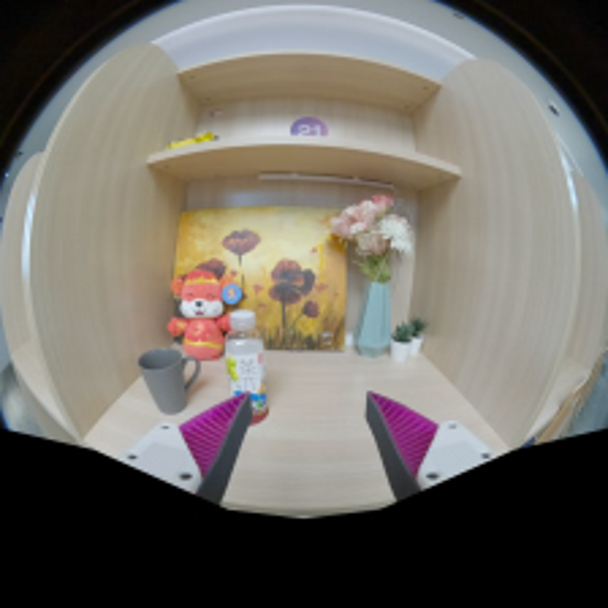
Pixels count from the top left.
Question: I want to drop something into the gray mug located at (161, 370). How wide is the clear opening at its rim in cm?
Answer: 8.7 cm

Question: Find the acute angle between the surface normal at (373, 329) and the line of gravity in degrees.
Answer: 85°

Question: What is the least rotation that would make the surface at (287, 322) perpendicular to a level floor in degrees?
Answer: 12°

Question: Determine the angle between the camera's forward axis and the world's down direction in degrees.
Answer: 76°

